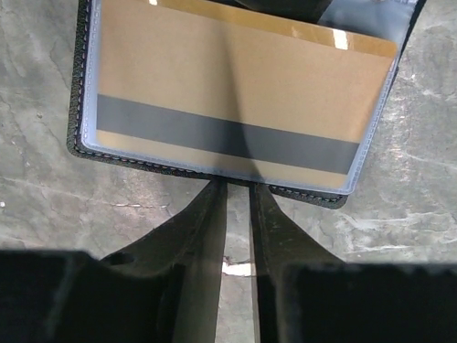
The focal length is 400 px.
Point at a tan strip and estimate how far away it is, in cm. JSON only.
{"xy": [282, 173], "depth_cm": 13.7}
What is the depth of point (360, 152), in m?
0.134
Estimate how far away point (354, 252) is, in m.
0.167
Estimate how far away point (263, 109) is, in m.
0.125
